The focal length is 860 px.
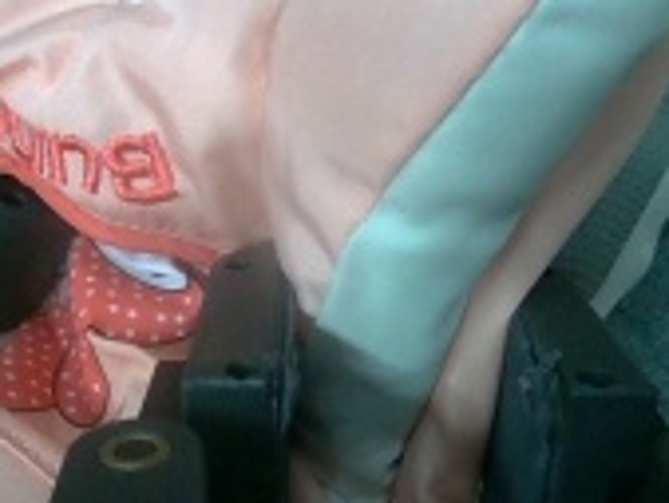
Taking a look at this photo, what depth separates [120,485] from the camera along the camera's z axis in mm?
63

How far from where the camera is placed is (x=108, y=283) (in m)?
0.096

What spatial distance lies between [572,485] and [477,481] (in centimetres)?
1.7

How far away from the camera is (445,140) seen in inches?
2.77

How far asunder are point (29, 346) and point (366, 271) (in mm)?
45

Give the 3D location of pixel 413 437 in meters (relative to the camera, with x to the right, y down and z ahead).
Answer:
(0.008, 0.019, 0.088)

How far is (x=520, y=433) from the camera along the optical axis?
8.1 centimetres

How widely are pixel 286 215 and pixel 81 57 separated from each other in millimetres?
27

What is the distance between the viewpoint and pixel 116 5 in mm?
88

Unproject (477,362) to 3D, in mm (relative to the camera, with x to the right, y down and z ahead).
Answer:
(14, 11, 85)

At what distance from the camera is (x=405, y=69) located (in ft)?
0.233

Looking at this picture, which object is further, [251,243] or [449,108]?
[251,243]

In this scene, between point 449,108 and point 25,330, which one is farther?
point 25,330

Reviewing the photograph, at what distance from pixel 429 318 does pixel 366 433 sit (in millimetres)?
14

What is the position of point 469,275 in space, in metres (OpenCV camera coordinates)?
(0.012, 0.002, 0.081)

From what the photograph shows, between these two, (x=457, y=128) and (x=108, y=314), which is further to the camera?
(x=108, y=314)

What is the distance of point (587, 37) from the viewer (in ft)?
0.228

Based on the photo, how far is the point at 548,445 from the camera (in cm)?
7.5

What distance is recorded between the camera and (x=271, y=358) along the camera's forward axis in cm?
7.4

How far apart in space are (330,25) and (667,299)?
0.360 feet
